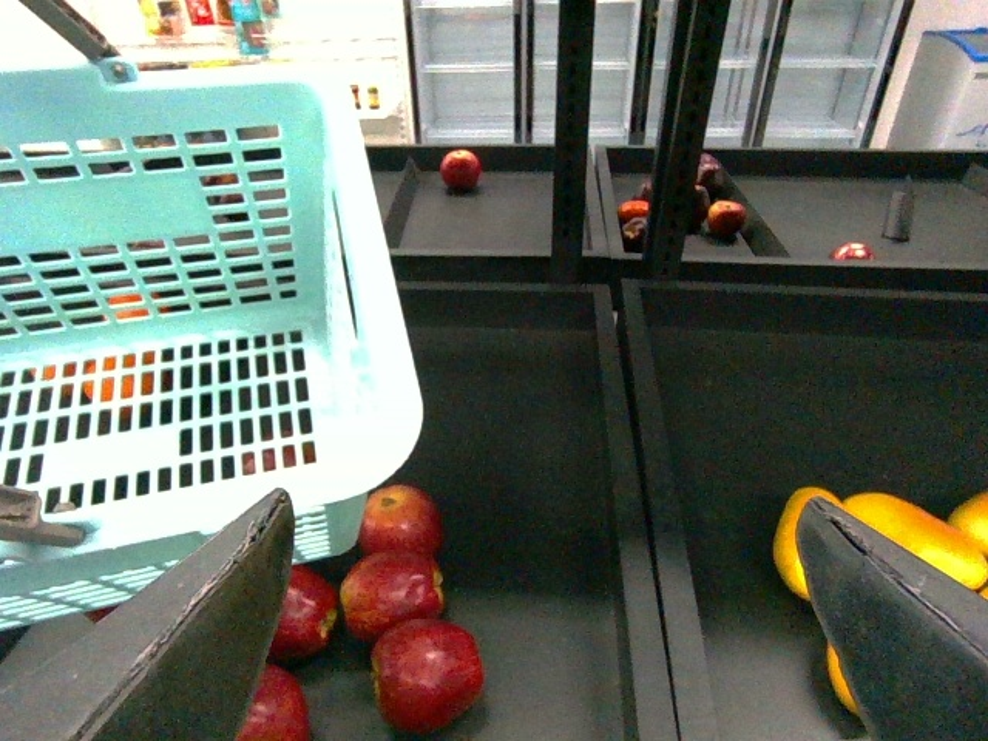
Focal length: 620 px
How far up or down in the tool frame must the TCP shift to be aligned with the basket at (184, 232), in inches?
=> down by 2.0 inches
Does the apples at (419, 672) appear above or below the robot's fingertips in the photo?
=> below
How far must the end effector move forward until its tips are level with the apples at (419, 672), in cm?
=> 19.4 centimeters
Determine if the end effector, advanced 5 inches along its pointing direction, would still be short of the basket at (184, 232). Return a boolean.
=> true
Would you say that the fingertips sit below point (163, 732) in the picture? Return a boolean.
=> false
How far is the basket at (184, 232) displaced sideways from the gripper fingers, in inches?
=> left by 8.5 inches
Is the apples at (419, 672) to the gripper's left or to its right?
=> left
